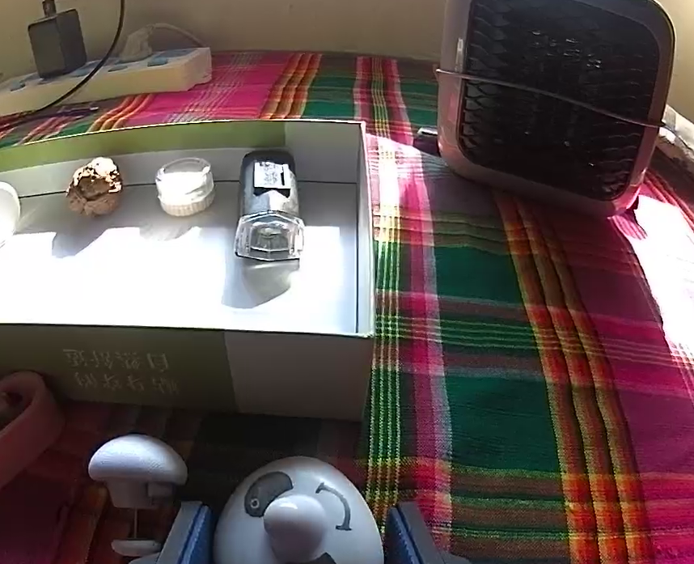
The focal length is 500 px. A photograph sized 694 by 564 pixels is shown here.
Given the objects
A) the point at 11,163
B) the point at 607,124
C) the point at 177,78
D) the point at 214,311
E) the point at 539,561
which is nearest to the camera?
the point at 539,561

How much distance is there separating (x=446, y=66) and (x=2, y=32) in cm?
56.5

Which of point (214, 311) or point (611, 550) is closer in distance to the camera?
point (611, 550)

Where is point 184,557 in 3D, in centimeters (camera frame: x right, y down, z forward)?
(-3.2, 5.4, 8.4)

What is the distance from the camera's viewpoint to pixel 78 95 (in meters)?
0.396

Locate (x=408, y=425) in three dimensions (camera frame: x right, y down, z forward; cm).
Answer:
(1.9, 4.2, 14.3)

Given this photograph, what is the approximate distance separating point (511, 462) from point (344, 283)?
0.091m

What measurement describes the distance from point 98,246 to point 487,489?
188mm

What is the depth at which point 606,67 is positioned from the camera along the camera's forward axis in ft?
0.650

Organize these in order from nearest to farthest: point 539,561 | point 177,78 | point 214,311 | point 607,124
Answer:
1. point 539,561
2. point 214,311
3. point 607,124
4. point 177,78

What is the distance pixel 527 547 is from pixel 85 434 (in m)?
0.136

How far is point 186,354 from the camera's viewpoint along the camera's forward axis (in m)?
0.125

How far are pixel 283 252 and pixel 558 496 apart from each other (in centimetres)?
13.4

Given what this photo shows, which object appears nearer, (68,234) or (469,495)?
(469,495)

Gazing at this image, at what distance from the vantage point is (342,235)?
21.6cm

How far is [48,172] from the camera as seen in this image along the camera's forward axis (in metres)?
0.240

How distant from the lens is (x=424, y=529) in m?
0.097

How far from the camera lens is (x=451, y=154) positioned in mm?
258

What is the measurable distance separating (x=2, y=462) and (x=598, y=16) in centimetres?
28.9

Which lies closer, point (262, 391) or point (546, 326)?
point (262, 391)

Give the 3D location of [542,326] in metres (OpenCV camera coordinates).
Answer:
(0.076, 0.014, 0.183)

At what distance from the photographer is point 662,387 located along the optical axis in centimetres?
16.3

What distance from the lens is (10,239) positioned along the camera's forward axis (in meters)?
0.214
